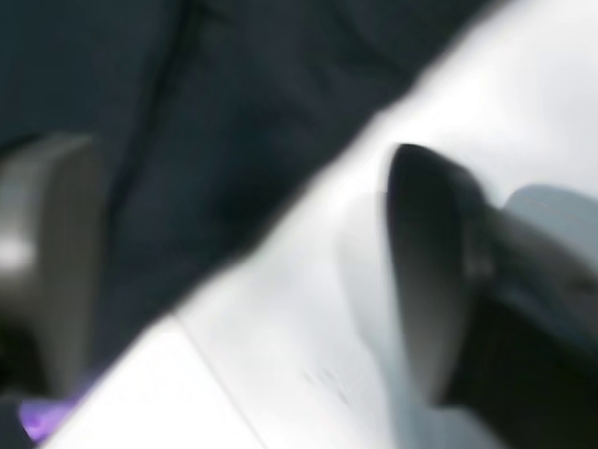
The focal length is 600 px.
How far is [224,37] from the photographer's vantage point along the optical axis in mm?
211

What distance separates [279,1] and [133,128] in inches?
2.83

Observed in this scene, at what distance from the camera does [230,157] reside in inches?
8.32

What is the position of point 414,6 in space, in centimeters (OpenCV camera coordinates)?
(3.3, -6.4, 18.4)

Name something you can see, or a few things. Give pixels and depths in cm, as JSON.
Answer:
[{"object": "T-shirt", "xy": [23, 4], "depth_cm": 25.9}]

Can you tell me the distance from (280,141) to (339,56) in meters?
0.032

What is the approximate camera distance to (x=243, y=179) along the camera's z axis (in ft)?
0.689

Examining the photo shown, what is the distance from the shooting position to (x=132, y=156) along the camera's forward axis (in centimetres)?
22.7

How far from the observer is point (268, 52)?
203 millimetres

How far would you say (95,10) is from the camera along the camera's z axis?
0.237 m

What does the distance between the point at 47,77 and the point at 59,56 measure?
0.46 inches

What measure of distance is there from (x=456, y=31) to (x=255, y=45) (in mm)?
65

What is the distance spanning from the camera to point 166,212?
22.4 centimetres

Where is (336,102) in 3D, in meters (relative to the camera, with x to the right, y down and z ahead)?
(0.011, -0.038, 0.194)

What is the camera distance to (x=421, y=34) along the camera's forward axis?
18.4cm
